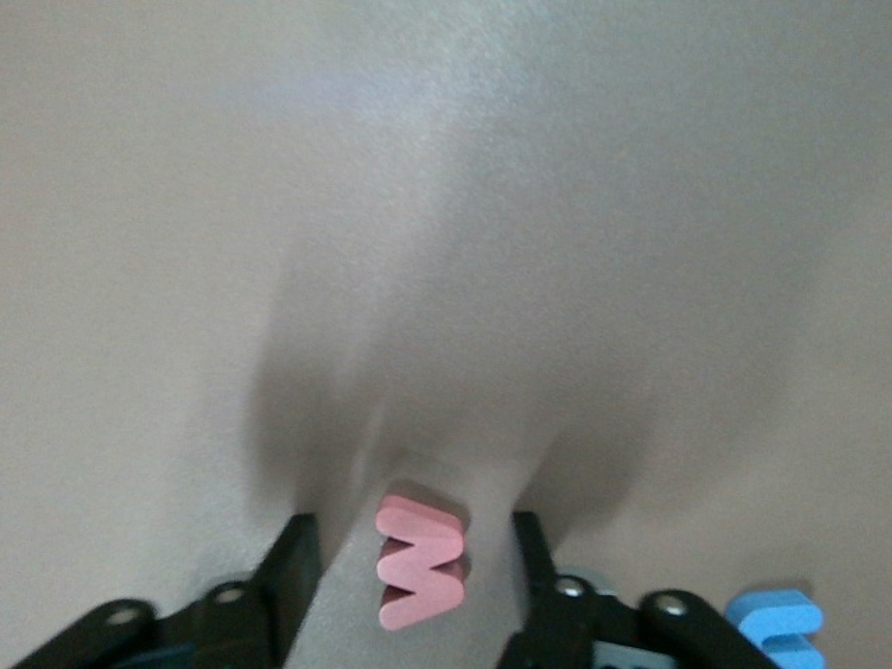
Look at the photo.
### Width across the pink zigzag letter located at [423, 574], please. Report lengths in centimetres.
2.2cm

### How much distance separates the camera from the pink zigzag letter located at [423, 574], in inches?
5.8in

